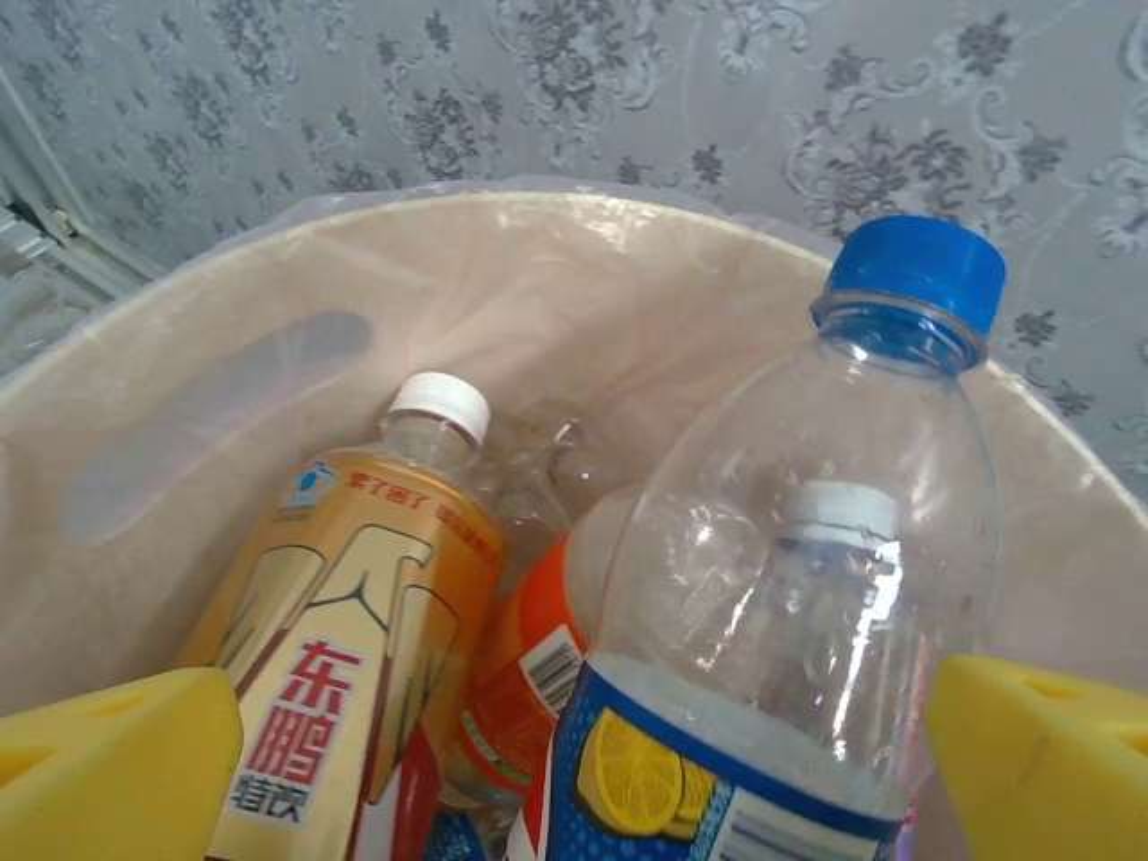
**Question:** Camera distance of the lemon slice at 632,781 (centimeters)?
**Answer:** 10.4 cm

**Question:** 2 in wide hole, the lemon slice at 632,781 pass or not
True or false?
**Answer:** true

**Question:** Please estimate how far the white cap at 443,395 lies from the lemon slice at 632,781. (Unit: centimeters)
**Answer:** 12.4 cm

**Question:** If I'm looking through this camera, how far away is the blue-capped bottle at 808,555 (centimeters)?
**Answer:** 11.3 cm

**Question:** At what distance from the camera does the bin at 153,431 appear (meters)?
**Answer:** 0.161 m

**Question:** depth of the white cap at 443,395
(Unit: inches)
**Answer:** 7.9 in

